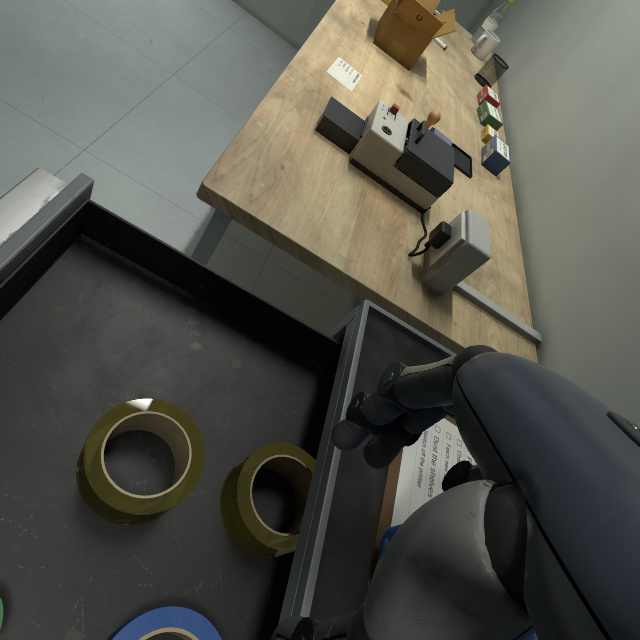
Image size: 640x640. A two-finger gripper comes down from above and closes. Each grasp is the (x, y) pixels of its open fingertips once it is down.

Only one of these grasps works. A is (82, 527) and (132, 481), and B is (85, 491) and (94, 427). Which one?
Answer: A

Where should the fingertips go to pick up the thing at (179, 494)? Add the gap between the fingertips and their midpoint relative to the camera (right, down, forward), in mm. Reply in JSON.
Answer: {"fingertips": [[85, 421], [119, 446]], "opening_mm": 40, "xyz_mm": [-209, 110, 437]}

